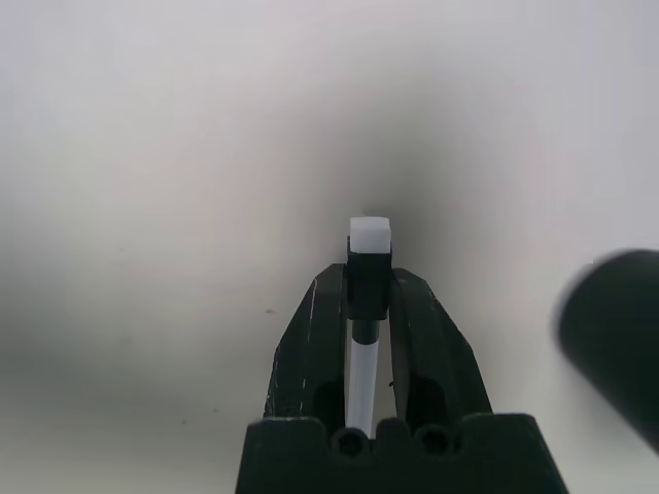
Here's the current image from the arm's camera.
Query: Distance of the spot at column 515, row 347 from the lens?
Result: 18.3 cm
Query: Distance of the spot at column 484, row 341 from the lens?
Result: 17.9 cm
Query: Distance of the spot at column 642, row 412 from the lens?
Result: 13.6 cm
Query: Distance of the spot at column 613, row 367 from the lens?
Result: 14.9 cm
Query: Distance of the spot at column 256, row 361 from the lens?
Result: 16.8 cm
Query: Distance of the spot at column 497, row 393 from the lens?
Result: 19.2 cm
